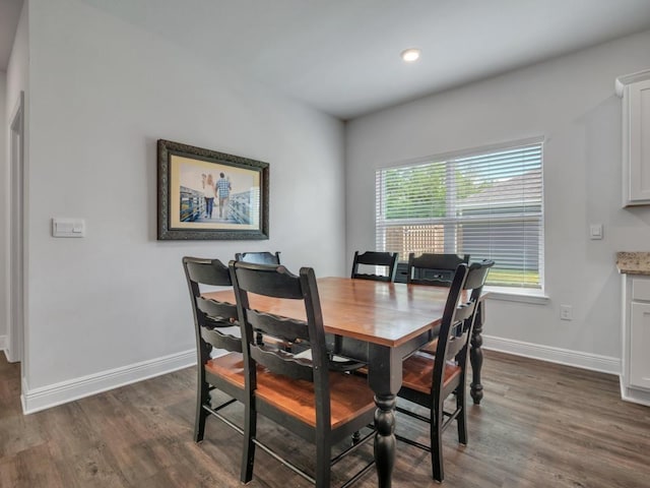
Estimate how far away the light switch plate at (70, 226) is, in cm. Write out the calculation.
Edges: (51, 227), (85, 227)
Physical size ≈ 22.3 cm
Size in pixels = 85 - 51 = 34 px
Focal length ≈ 340 px
Depth = focal length × physical size / size in pixels = 340 × 22.3 / 34 = 223.0 cm
